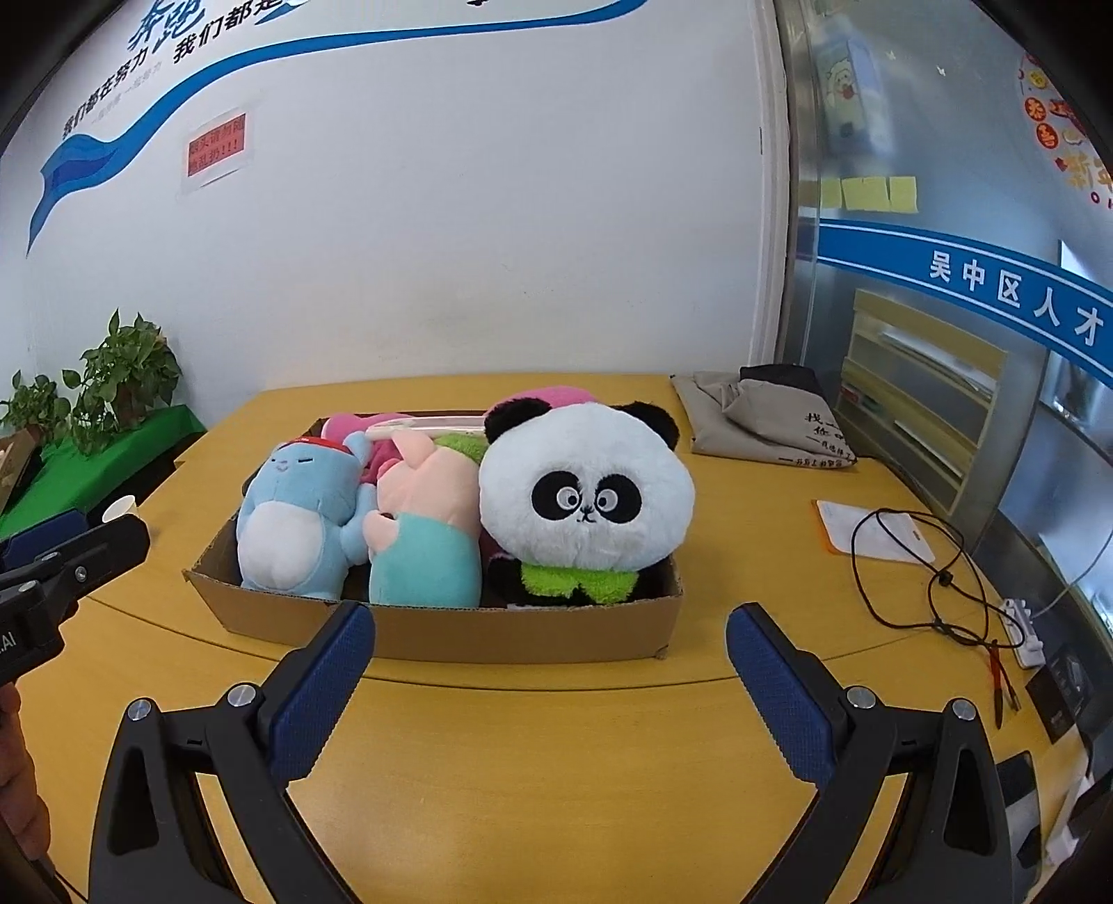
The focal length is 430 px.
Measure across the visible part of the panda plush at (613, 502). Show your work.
Real span ≈ 16.1 cm
Endpoints: (480, 502), (693, 502)
Apparent span = 693 − 480 = 213 px
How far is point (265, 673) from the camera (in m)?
0.301
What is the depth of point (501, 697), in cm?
30.8
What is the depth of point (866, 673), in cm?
29.1
